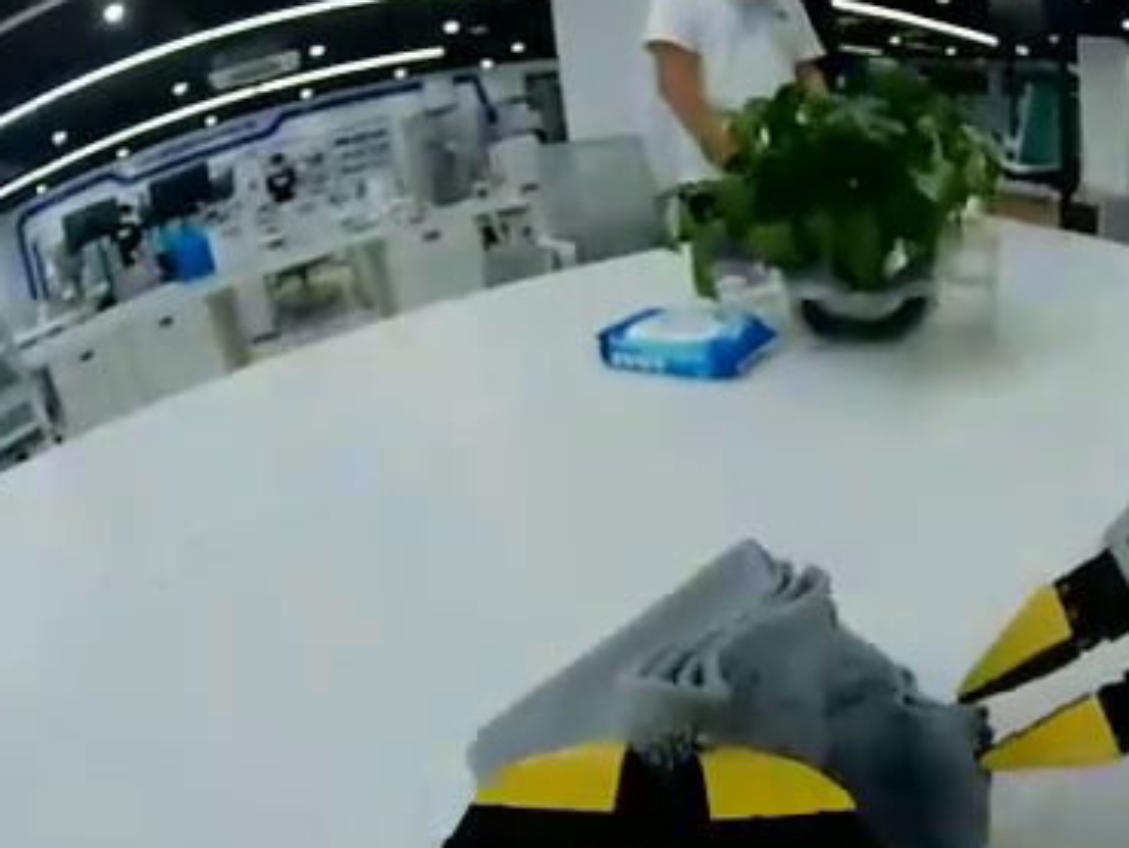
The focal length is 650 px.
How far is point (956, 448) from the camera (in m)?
0.485
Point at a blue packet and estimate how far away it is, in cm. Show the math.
Location: (702, 341)
Endpoints: (598, 341), (772, 341)
Apparent size = 772 - 598 = 174 px
Physical size ~ 18.9 cm
Distance = focal length * physical size / apparent size = 650 * 18.9 / 174 = 70.6 cm
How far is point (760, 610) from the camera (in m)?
0.138
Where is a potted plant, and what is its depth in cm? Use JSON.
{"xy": [845, 191], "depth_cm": 59.4}
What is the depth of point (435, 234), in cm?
258.0
